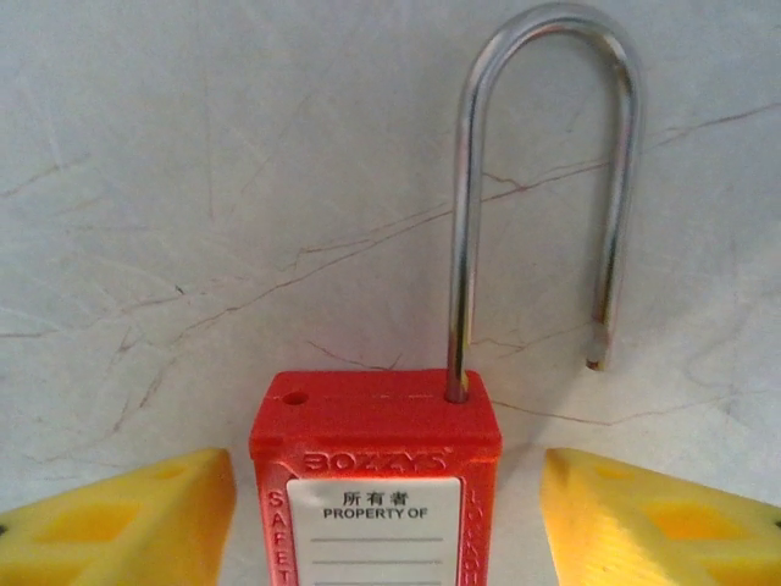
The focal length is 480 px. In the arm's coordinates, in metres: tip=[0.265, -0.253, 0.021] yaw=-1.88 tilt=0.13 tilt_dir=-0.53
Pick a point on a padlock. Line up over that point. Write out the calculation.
Padlock: pixel (375, 463)
Going straight down, the gripper lands at: (387, 476)
Error right in the image ≈ -0.003 m
Error up in the image ≈ 0.015 m
Image right, in the arm's axes = (cos(yaw), sin(yaw)) = (cos(-1.88), sin(-1.88)) = (-0.304, -0.953)
Image up, in the arm's axes = (-sin(yaw), cos(yaw)) = (0.953, -0.304)
Move = error right × image right + error up × image up = -0.003 × (-0.304, -0.953) + 0.015 × (0.953, -0.304) = (0.015, -0.002) m
New position = tip + move = (0.265, -0.253) + (0.015, -0.002) = (0.280, -0.255) m
Length of the move = √(0.015² + (-0.002)²) = 0.015 m
Lined up before moving (within 0.02 m)? 0.015 < 0.02, so yes
